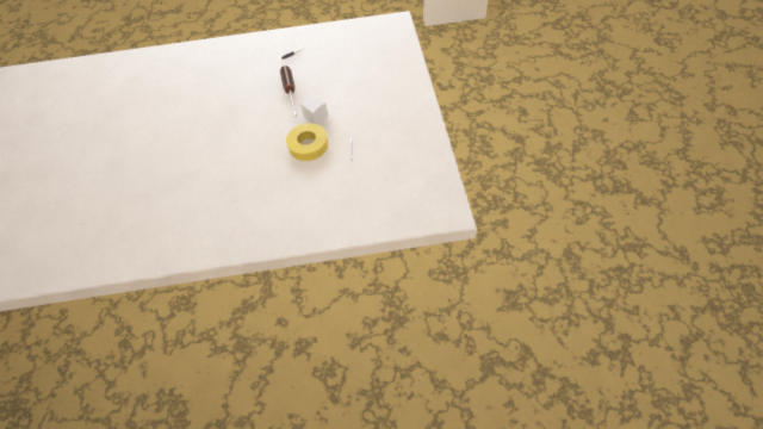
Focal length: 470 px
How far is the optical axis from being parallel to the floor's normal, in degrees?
34°.
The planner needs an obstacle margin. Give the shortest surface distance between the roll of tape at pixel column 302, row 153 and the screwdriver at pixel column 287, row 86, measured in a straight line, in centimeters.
3.3cm.
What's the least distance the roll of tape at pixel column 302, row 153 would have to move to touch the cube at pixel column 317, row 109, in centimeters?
1.3cm.
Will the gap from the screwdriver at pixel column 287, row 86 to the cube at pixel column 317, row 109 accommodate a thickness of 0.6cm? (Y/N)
Y.
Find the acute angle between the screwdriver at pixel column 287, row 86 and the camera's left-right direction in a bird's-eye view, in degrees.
75°.
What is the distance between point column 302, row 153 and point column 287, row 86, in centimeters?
17.0cm.
